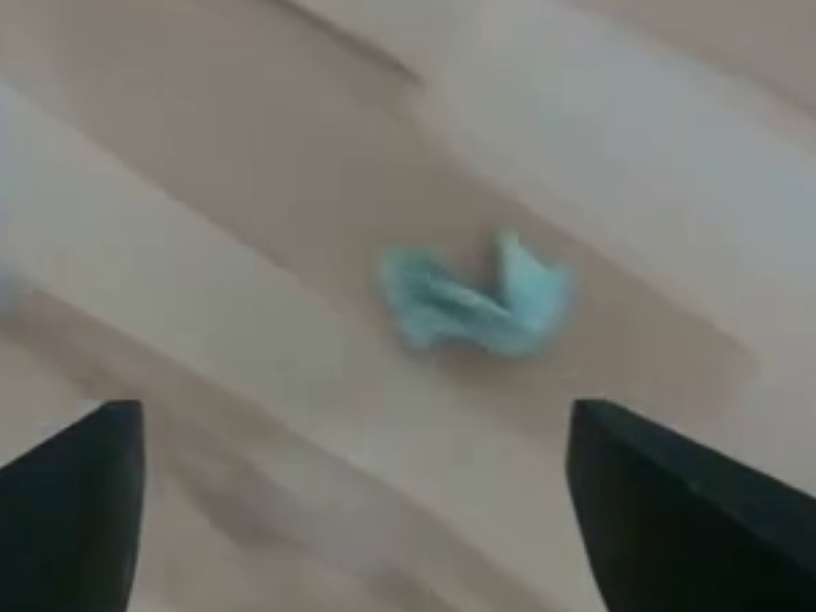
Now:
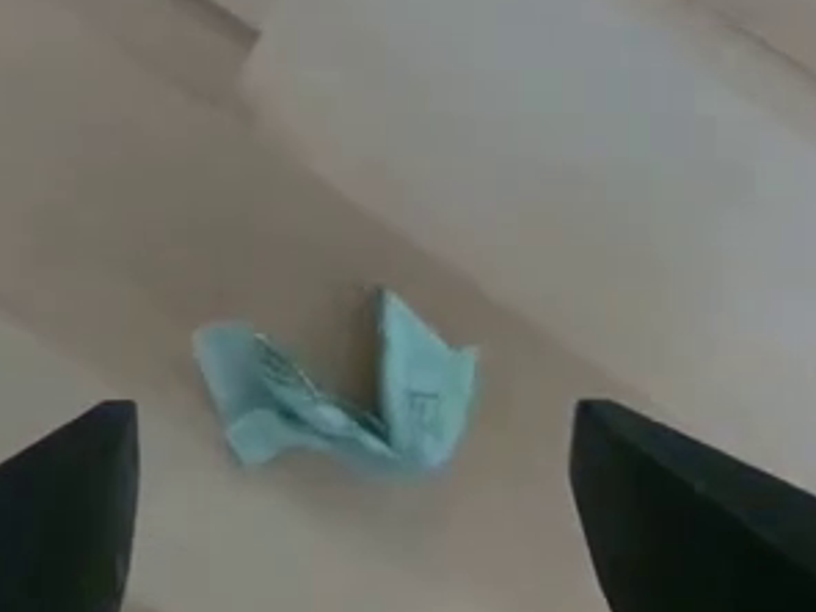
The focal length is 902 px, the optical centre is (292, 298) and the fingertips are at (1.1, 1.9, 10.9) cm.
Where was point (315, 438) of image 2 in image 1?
[459, 327]
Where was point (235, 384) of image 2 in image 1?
[404, 292]
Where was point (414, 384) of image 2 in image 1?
[525, 285]
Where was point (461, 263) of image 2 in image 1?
[554, 210]
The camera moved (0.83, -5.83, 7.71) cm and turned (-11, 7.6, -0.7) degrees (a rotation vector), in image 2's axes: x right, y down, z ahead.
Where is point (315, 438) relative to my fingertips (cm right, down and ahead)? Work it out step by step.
In image 1: (459, 327)
Lens distortion: small
Corrected for the turn = (459, 327) rotated by (11, -7.6, 0.7) degrees = (339, 155)
Parallax in y = 155 - 438 = -283 px
Pixels from centre = 155 - 298 = -143 px
Depth = (focal length * move down - pixels from centre * move ahead) / parallax = (902 * (-5.83) - (-143) * 7.71) / (-283) = (-5258.66 - (-1102.53)) / (-283) = -4156.13 / (-283) = 14.7 cm
Right of the camera = (x - centre x) * depth / focal length = (315 - 292) * 14.7 / 902 = 0.4 cm
Down from the camera = (y - centre y) * depth / focal length = (438 - 298) * 14.7 / 902 = 2.3 cm
From the fingertips = (right, down, depth) - fingertips = (0.4, 2.3, 14.7) - (1.1, 1.9, 10.9) = (-0.7, 0.4, 3.8) cm
Between the fingers? no
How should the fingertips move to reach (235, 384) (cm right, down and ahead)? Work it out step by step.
In image 1: (404, 292)
Lens distortion: small
Corrected for the turn = (404, 292) rotated by (11, -7.6, 0.7) degrees = (286, 118)
Parallax in y = 118 - 384 = -266 px
Pixels from centre = 118 - 298 = -180 px
Depth = (focal length * move down - pixels from centre * move ahead) / parallax = (902 * (-5.83) - (-180) * 7.71) / (-266) = (-5258.66 - (-1387.8)) / (-266) = -3870.86 / (-266) = 14.6 cm
Right of the camera = (x - centre x) * depth / focal length = (235 - 292) * 14.6 / 902 = -0.9 cm
Down from the camera = (y - centre y) * depth / focal length = (384 - 298) * 14.6 / 902 = 1.4 cm
From the fingertips = (right, down, depth) - fingertips = (-0.9, 1.4, 14.6) - (1.1, 1.9, 10.9) = (-2.0, -0.5, 3.7) cm
Between the fingers? no
